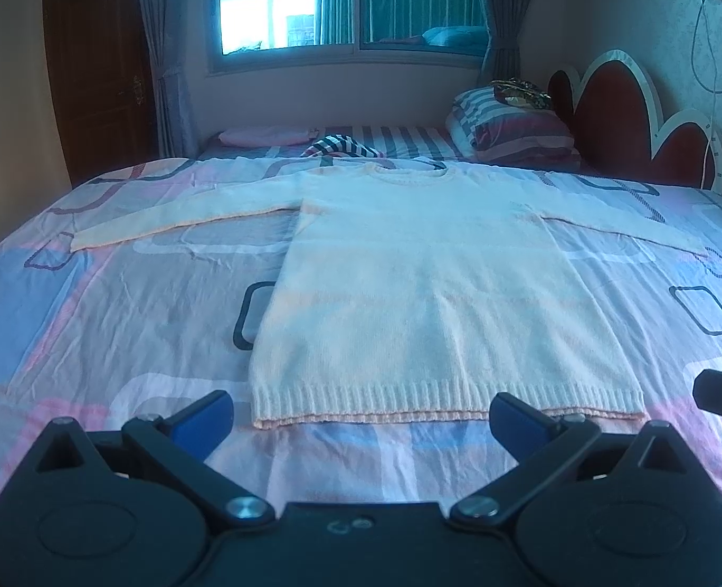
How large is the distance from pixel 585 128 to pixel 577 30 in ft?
2.196

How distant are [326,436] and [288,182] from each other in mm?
515

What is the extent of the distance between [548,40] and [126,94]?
253.9 centimetres

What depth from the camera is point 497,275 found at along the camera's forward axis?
1.467 feet

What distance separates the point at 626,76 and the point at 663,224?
1129mm

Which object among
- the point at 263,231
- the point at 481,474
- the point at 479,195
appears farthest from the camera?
the point at 479,195

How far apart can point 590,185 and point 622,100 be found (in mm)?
1027

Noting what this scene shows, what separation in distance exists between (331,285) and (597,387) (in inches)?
11.44

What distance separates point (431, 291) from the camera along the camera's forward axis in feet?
1.378

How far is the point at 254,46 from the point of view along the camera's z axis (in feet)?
6.576

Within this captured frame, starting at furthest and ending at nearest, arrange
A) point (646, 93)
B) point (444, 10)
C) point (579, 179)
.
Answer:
point (444, 10), point (646, 93), point (579, 179)

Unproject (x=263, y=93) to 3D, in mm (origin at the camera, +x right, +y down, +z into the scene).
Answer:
(-559, -1143, 1997)

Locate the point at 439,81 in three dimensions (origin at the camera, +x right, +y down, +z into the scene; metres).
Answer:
(0.447, -1.214, 1.983)

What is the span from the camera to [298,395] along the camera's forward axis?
300 millimetres

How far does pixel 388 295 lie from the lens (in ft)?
1.354

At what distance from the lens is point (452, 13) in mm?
1905

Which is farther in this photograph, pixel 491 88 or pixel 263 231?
pixel 491 88

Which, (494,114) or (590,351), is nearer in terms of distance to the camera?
(590,351)

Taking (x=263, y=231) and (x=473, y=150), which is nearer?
(x=263, y=231)

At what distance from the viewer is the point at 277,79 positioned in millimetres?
1959

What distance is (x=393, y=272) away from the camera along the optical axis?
44.8cm

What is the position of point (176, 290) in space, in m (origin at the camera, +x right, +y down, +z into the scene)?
(-0.213, -0.005, 0.419)

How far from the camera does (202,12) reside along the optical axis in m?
1.699
